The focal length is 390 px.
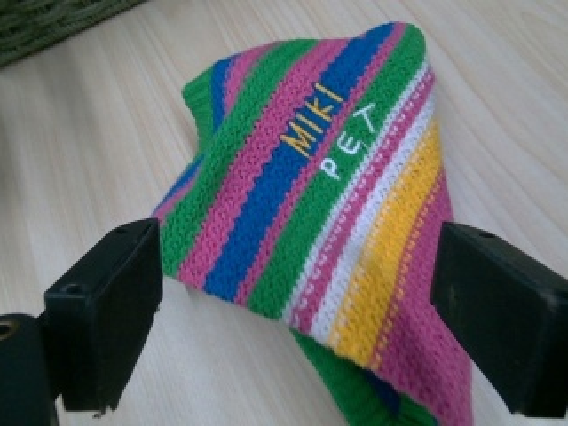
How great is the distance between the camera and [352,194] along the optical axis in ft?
0.51

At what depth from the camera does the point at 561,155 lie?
197mm

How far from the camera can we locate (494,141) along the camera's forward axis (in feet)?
0.67

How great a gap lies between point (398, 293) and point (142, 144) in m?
0.17

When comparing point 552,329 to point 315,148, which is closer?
point 552,329

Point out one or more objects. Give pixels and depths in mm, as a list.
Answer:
- cloth (309, 178): 161 mm

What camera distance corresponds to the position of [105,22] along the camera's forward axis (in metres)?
0.27

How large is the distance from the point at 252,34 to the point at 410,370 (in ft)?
0.70

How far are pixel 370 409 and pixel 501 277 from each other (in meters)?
0.11

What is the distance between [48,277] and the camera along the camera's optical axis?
20.5cm

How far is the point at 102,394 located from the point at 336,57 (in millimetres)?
160

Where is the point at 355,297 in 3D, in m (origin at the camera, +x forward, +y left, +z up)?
(0.137, -0.025, -0.030)

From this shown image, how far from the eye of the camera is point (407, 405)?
0.16 m

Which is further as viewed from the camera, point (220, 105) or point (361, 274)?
point (220, 105)

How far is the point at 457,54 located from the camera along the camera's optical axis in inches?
8.84

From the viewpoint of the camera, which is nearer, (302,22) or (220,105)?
(220,105)

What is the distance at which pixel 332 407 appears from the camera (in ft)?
0.55

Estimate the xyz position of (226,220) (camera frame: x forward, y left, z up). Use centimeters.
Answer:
(15.5, 2.3, -0.3)
